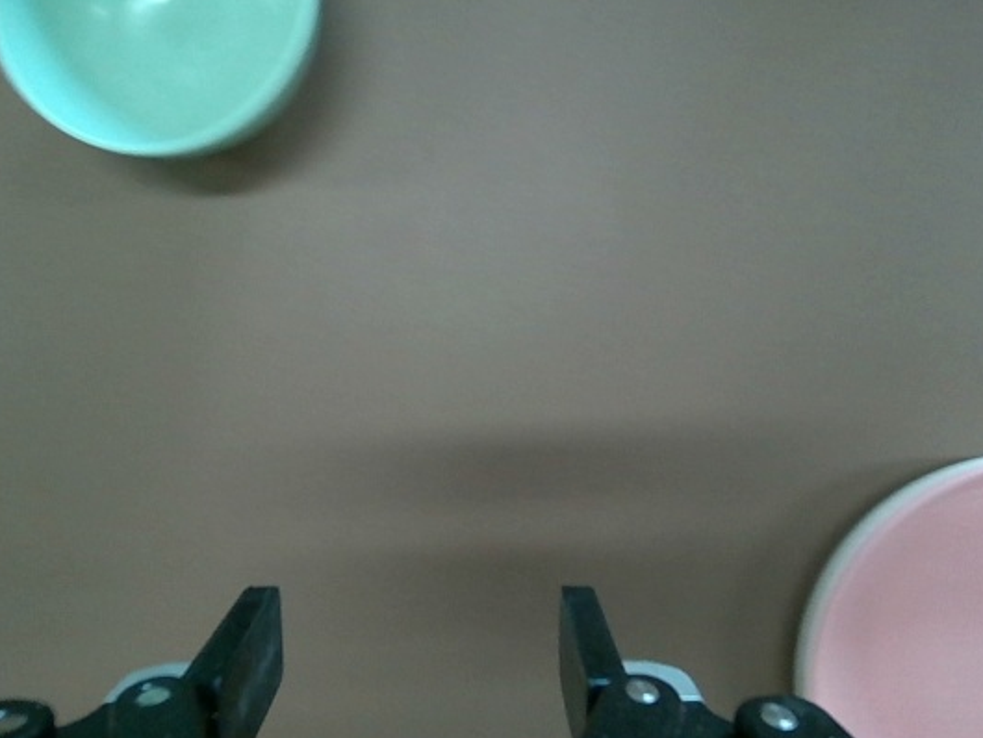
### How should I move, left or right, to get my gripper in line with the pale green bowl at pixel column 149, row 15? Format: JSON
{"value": "left"}

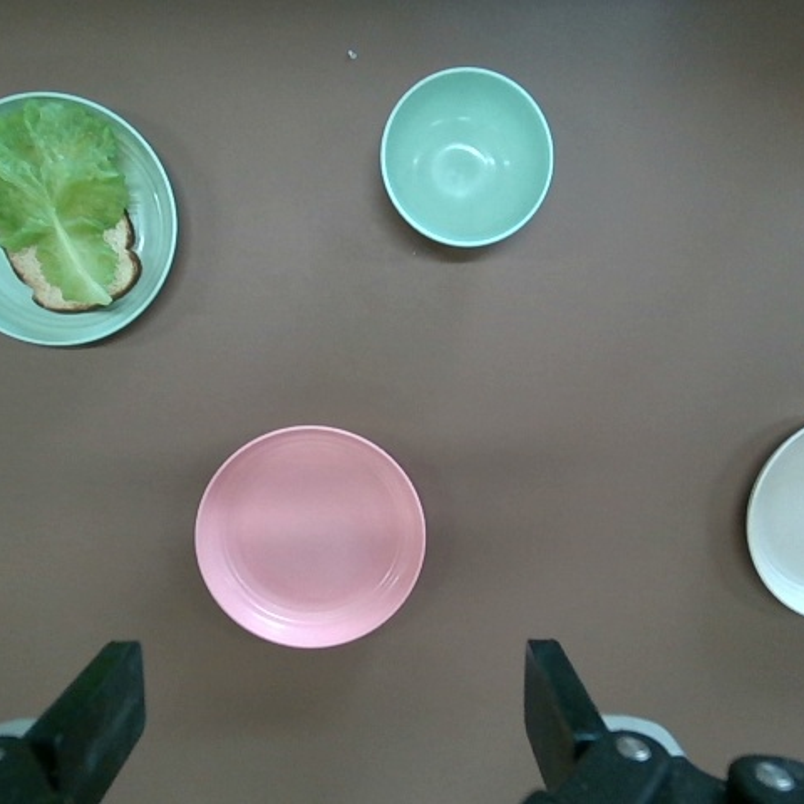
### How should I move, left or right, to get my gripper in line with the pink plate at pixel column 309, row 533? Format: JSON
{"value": "left"}

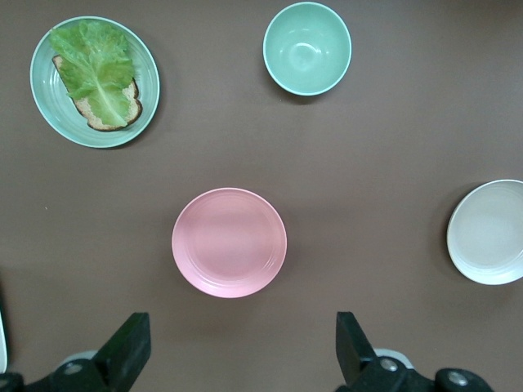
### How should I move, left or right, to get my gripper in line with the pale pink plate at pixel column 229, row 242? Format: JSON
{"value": "left"}

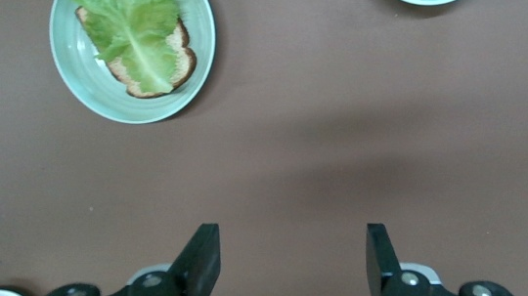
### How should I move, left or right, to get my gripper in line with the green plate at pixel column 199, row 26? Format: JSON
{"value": "left"}

